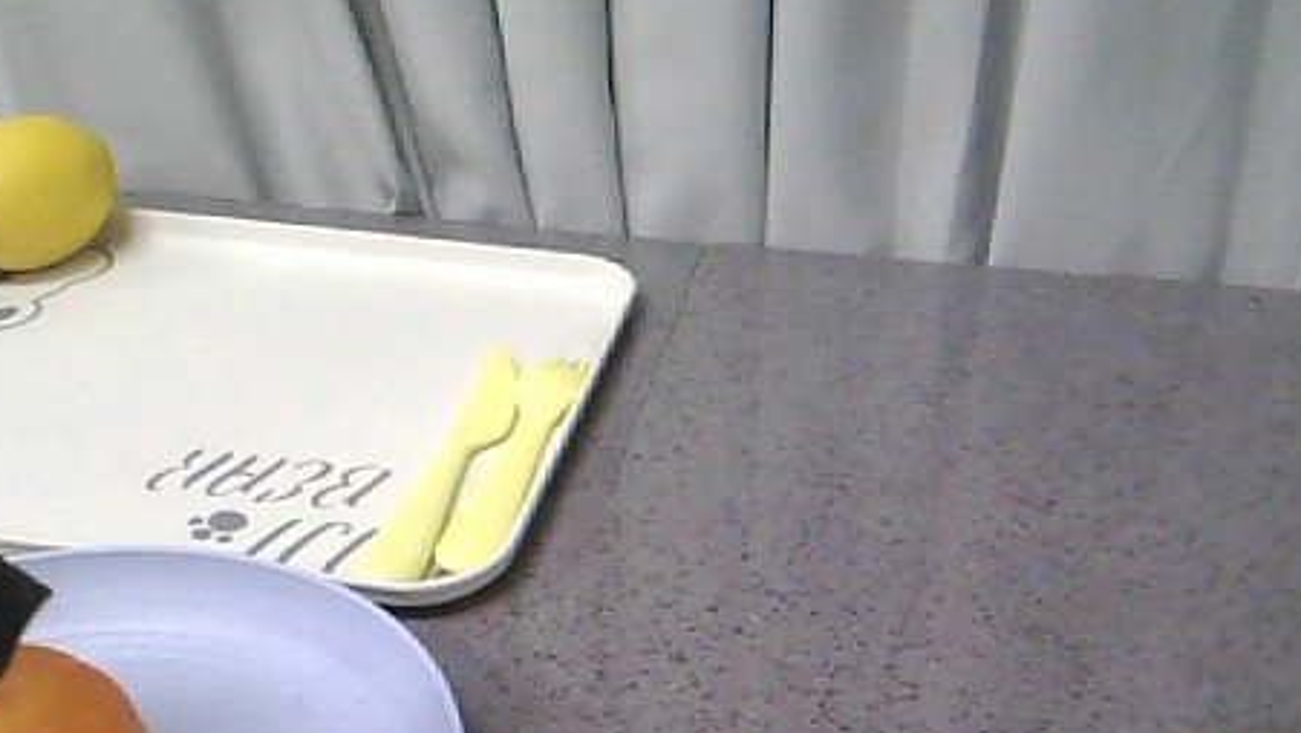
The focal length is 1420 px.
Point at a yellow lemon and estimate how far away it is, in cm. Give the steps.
Pixel: (21, 186)
Edge pixels: (23, 116), (23, 269)
Size in the image = 269 - 116 = 153 px
Actual size ≈ 6.7 cm
Distance = focal length × actual size / size in the image = 1420 × 6.7 / 153 = 62.2 cm
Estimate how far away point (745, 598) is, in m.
0.481
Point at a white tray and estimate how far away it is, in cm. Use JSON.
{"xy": [237, 385], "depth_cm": 58.3}
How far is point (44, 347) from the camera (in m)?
0.602
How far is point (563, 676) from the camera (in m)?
0.447
